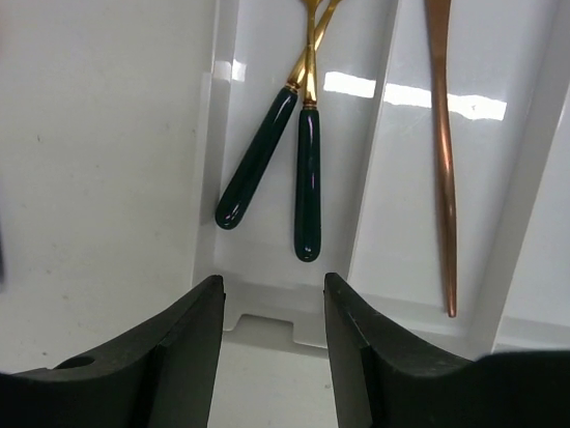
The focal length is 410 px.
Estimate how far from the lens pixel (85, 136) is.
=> Approximately 24.5 cm.
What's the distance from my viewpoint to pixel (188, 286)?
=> Approximately 25.8 cm.
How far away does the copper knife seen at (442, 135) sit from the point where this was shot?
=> Approximately 21.6 cm.
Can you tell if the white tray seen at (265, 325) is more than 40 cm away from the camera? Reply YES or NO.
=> NO.
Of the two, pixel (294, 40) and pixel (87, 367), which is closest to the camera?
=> Pixel (87, 367).
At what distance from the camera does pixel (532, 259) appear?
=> Approximately 22.7 cm.
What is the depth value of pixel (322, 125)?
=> Approximately 22.4 cm.
